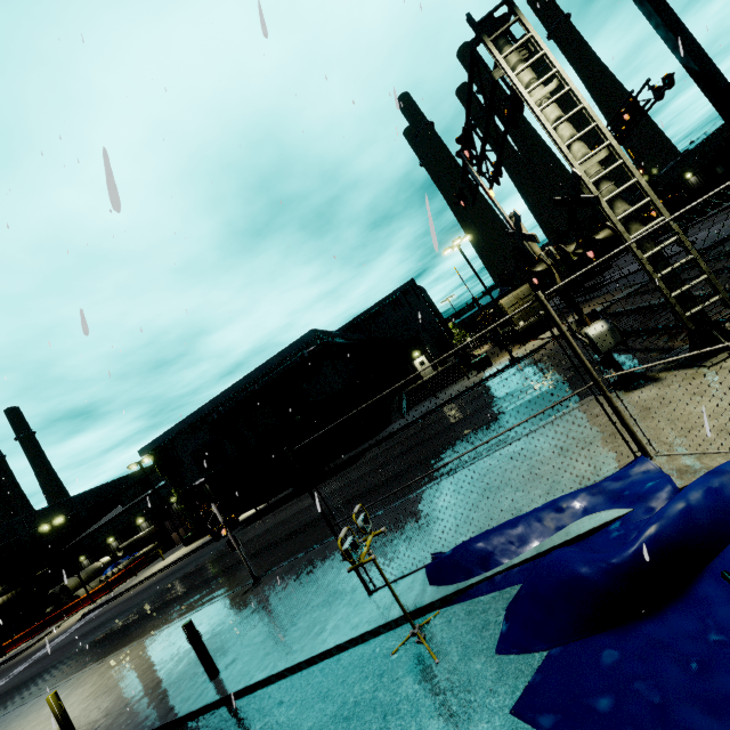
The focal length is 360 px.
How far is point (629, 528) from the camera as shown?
4516 mm

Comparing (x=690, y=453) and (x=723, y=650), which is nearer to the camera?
(x=723, y=650)

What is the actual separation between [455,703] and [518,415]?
10.3 meters

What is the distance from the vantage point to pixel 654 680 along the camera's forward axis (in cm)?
297

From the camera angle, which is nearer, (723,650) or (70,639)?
(723,650)

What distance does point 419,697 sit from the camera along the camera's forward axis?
4227mm

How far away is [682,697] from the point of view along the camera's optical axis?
2764 millimetres

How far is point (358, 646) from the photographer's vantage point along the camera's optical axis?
5777mm

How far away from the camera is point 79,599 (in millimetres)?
40344

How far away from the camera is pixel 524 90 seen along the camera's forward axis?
25.4 ft

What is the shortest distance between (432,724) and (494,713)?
2.33ft

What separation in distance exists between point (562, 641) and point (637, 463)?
9.82 ft

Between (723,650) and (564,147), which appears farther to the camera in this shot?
(564,147)

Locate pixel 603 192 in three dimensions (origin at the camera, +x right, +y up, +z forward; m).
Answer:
(5.11, 3.70, 7.81)

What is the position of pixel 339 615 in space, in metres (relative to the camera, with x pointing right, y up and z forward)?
(-0.47, -4.60, 6.70)

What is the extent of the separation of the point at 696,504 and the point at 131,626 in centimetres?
2320

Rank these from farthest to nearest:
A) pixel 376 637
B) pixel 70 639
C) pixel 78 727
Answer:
pixel 70 639
pixel 78 727
pixel 376 637

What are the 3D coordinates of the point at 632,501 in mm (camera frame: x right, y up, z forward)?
(3627, -1848, 4949)

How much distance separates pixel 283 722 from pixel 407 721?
2271mm

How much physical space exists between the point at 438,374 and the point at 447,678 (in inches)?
1334

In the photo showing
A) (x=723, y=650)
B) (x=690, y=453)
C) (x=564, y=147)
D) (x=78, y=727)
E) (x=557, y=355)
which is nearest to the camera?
(x=723, y=650)

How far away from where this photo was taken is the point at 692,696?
8.98 ft

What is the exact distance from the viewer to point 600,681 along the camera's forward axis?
320 centimetres
